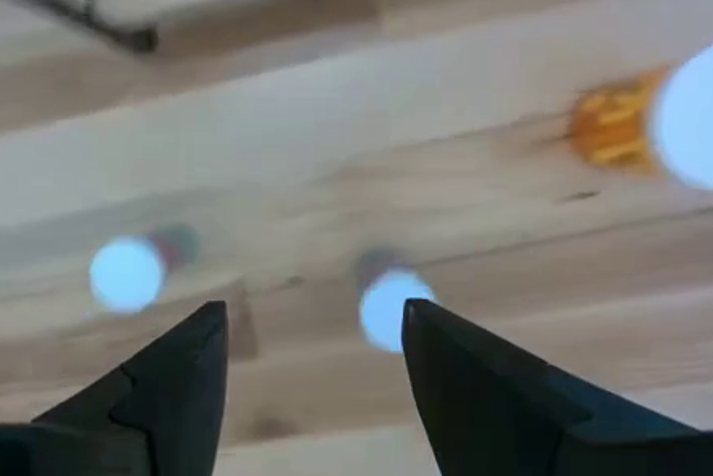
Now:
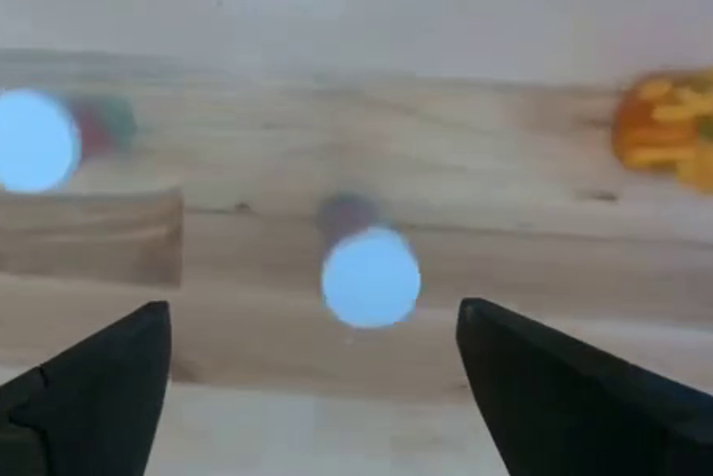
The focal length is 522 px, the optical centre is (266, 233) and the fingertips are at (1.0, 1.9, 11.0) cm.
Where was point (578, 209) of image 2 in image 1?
[564, 212]
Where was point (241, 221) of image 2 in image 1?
[294, 292]
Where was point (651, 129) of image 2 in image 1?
[602, 133]
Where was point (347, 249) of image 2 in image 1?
[372, 293]
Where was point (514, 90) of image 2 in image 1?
[480, 133]
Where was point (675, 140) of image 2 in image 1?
[626, 136]
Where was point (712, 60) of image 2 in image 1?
[640, 65]
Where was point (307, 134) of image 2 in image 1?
[327, 212]
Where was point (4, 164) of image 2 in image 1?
[117, 296]
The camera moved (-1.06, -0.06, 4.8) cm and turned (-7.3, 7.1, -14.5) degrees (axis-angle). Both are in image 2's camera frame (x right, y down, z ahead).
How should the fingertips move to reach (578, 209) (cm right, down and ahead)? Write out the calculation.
In image 1: (564, 212)
Lens distortion: small
Without the rotation = (564, 212) rotated by (7.3, -7.1, 14.5) degrees = (489, 212)
Disparity in x = 489 - 578 = -89 px
Pixels from centre = 489 - 266 = 223 px
Depth = (focal length × move right - pixels from centre × move ahead) / disparity = (522 × (-1.06) - 223 × 4.8) / (-89) = (-553.32 - 1070.4) / (-89) = -1623.72 / (-89) = 18.2 cm
Right of the camera = (x - centre x) × depth / focal length = (578 - 266) × 18.2 / 522 = 10.9 cm
Down from the camera = (y - centre y) × depth / focal length = (209 - 233) × 18.2 / 522 = -0.8 cm
Offset = (right, down, depth) - fingertips = (10.9, -0.8, 18.2) - (1.0, 1.9, 11.0) = (9.9, -2.7, 7.2) cm
If I closed now, would that point be between the fingertips? no
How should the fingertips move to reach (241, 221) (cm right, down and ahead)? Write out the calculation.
In image 1: (294, 292)
Lens distortion: small
Without the rotation = (294, 292) rotated by (7.3, -7.1, 14.5) degrees = (223, 223)
Disparity in x = 223 - 241 = -18 px
Pixels from centre = 223 - 266 = -43 px
Depth = (focal length × move right - pixels from centre × move ahead) / disparity = (522 × (-1.06) - (-43) × 4.8) / (-18) = (-553.32 - (-206.4)) / (-18) = -346.92 / (-18) = 19.3 cm
Right of the camera = (x - centre x) × depth / focal length = (241 - 266) × 19.3 / 522 = -0.9 cm
Down from the camera = (y - centre y) × depth / focal length = (221 - 233) × 19.3 / 522 = -0.4 cm
Offset = (right, down, depth) - fingertips = (-0.9, -0.4, 19.3) - (1.0, 1.9, 11.0) = (-1.9, -2.3, 8.3) cm
If I closed now, would that point be between the fingertips? no
